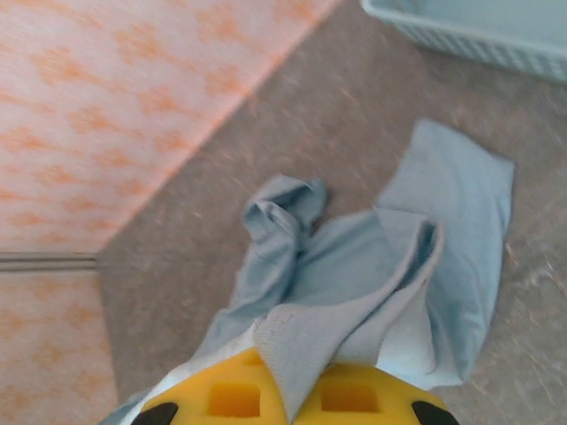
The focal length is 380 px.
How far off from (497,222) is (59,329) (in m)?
0.816

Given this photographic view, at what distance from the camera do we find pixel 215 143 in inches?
23.32

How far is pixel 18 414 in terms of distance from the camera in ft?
2.177

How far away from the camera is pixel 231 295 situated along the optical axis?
1.759ft

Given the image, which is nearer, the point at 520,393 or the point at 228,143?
the point at 520,393

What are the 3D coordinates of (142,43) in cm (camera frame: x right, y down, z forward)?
(-16.4, -19.7, 44.4)

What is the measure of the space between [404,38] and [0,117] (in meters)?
0.487

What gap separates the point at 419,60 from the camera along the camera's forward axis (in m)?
0.380

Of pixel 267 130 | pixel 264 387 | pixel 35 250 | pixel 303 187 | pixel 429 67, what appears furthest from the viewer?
pixel 35 250

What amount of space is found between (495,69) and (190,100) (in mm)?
388

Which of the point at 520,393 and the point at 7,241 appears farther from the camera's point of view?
the point at 7,241

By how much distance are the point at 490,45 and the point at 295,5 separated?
263mm

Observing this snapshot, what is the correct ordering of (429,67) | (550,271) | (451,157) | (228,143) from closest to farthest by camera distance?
(550,271) → (451,157) → (429,67) → (228,143)

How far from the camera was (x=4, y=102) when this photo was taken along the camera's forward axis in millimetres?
456

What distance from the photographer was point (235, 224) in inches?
21.46

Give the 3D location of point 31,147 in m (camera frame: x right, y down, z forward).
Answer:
(-0.349, -0.091, 0.531)

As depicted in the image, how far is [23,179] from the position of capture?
0.584 metres

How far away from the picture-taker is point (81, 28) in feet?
1.331

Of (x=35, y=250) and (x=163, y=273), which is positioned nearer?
(x=163, y=273)

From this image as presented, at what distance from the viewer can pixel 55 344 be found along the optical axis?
755mm

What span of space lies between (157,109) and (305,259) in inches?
11.91

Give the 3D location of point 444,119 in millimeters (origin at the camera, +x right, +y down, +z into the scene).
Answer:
(154, -89, 360)

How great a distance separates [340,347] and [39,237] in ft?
2.685
